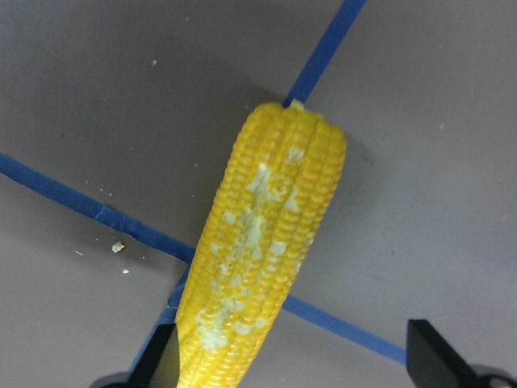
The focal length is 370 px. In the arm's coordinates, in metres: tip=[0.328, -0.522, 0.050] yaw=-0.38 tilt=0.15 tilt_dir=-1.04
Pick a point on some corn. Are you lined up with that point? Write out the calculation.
Corn: pixel (283, 174)
Going straight down, the gripper lands at: (282, 309)
Gap right in the picture ≈ -0.001 m
Gap up in the picture ≈ 0.066 m
Picture right, in the arm's axes = (cos(yaw), sin(yaw)) = (cos(-0.38), sin(-0.38)) = (0.929, -0.371)
Picture up, in the arm's axes = (-sin(yaw), cos(yaw)) = (0.371, 0.929)
Move = gap right × picture right + gap up × picture up = -0.001 × (0.929, -0.371) + 0.066 × (0.371, 0.929) = (0.024, 0.062) m
Goal = tip + move = (0.328, -0.522) + (0.024, 0.062) = (0.352, -0.460) m
Distance to move = √(0.024² + 0.062²) = 0.066 m
Lined up (within 0.02 m)? 0.066 ≥ 0.02, so no
